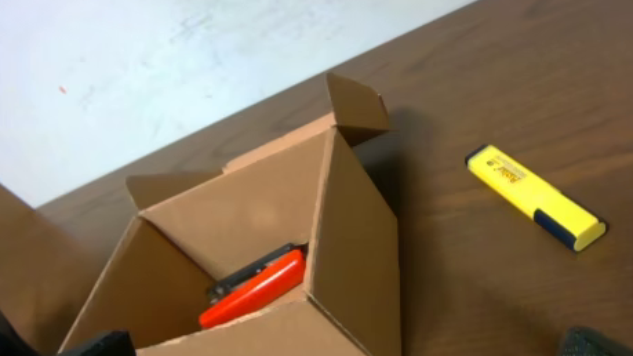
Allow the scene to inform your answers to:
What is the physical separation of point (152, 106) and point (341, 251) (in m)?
0.606

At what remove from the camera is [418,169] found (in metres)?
0.378

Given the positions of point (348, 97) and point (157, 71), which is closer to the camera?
point (348, 97)

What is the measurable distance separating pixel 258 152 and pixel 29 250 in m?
0.586

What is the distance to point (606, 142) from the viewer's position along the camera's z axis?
0.289 meters

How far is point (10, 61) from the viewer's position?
743 mm

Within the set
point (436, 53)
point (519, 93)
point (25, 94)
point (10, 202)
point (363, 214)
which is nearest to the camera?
point (363, 214)

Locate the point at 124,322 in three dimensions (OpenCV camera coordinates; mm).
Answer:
(-137, 104, 323)

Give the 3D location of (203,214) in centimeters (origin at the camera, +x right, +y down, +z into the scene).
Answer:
(-9.1, 3.0, 36.7)

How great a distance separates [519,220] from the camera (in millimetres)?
283

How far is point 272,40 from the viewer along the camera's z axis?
635 mm

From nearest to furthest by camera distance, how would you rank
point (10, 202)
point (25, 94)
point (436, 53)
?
point (436, 53), point (25, 94), point (10, 202)

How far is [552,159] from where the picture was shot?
0.305 metres

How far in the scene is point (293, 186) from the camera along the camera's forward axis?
33.6 centimetres

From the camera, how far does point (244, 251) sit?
15.34 inches

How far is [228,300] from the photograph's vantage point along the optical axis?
14.08 inches

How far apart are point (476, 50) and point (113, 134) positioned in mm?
631

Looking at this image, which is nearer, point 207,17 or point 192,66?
point 207,17

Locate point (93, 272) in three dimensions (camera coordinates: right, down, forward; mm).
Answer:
(-292, 125, 596)

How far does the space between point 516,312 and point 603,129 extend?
15.1 cm

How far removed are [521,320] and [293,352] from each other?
0.411ft

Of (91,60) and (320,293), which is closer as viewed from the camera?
(320,293)

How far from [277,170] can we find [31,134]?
2.368 feet
